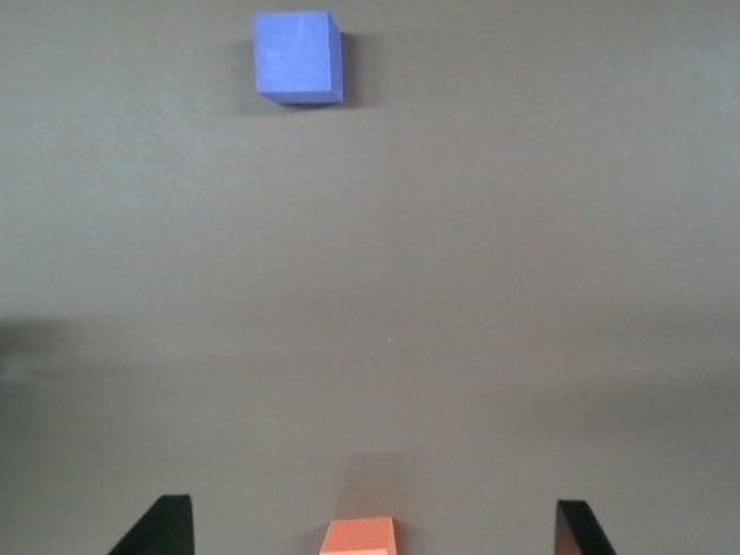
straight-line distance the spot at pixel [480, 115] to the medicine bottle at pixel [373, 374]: No medicine bottle in this image.
purple block pixel: [297, 56]
